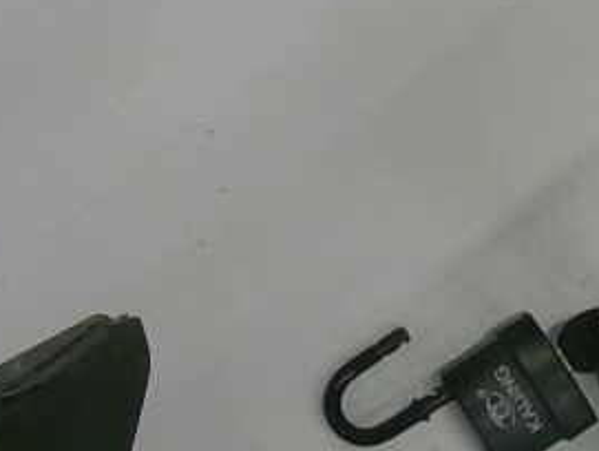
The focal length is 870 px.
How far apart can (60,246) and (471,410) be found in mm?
207

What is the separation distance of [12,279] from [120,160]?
0.075m

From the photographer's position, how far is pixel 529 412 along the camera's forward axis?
1.185 feet

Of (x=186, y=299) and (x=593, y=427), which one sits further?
(x=186, y=299)

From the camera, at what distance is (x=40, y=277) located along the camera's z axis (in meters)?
0.422

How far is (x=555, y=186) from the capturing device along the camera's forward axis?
15.96 inches

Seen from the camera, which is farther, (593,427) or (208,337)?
(208,337)

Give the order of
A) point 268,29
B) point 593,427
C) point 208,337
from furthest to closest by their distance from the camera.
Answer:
point 268,29
point 208,337
point 593,427

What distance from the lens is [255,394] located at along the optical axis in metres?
0.400

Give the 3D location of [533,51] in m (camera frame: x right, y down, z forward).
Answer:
(0.116, -0.086, 0.421)

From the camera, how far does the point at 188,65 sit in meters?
0.437

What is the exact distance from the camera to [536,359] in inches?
14.25

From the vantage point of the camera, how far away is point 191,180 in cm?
42.5

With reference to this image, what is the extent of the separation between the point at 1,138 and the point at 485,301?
0.812ft

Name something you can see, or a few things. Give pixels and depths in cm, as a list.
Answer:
- black-headed key (593, 343): 37.0 cm

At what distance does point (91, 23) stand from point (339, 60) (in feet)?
0.414

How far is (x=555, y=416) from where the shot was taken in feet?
1.185

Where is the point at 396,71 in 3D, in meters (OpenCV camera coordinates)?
(0.048, -0.076, 0.426)
